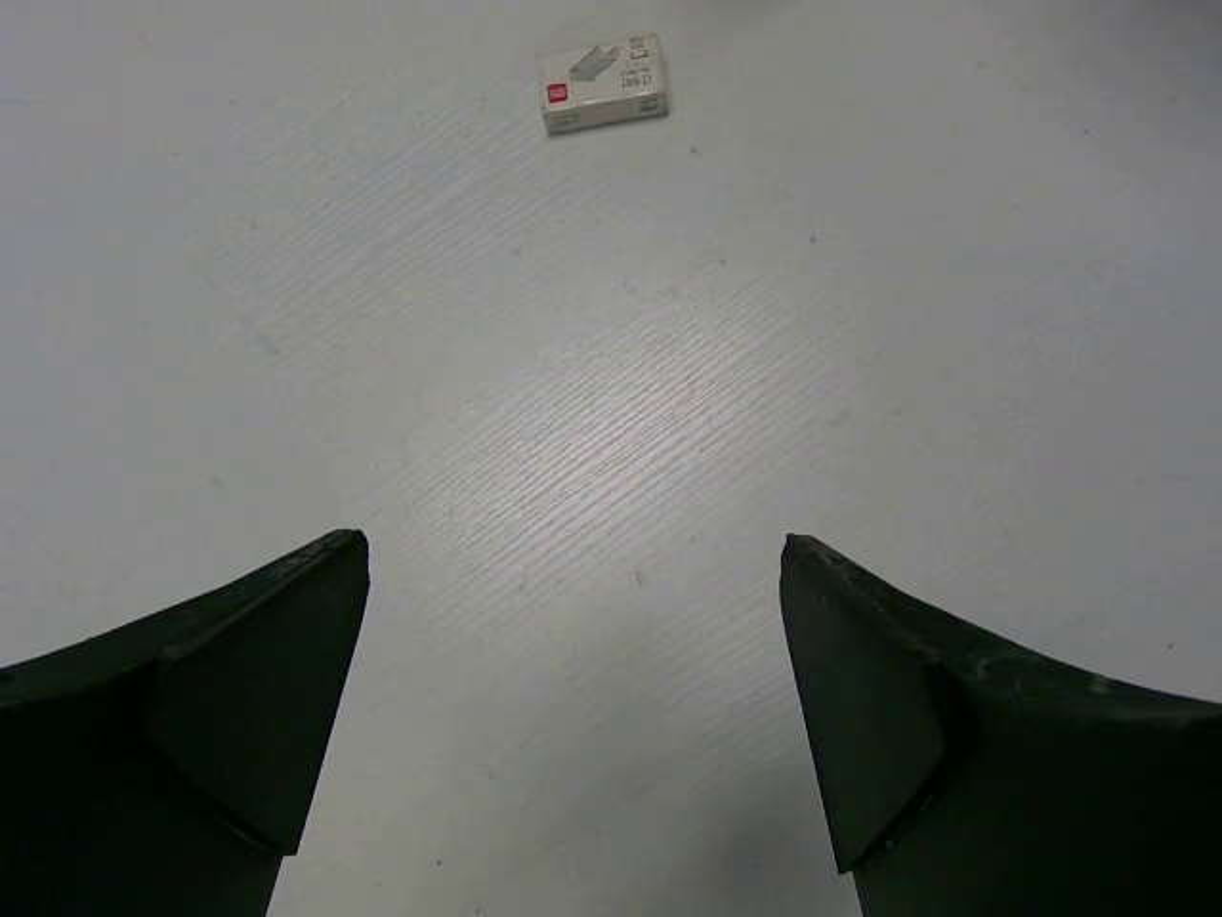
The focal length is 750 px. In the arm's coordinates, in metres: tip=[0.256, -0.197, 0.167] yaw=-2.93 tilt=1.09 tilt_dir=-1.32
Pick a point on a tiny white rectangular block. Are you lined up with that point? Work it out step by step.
Tiny white rectangular block: pixel (604, 85)
Where the gripper would land if lowered straight down: (615, 585)
Gap right in the image ≈ -0.004 m
Gap up in the image ≈ 0.213 m
Image right, in the arm's axes = (cos(yaw), sin(yaw)) = (cos(-2.93), sin(-2.93)) = (-0.978, -0.210)
Image up, in the arm's axes = (-sin(yaw), cos(yaw)) = (0.210, -0.978)
Move = gap right · image right + gap up · image up = -0.004 · (-0.978, -0.210) + 0.213 · (0.210, -0.978) = (0.049, -0.207) m
Goal = tip + move = (0.256, -0.197) + (0.049, -0.207) = (0.305, -0.404) m
Distance to move = √(0.049² + (-0.207)²) = 0.213 m
Lined up (within 0.02 m)? 0.213 ≥ 0.02, so no
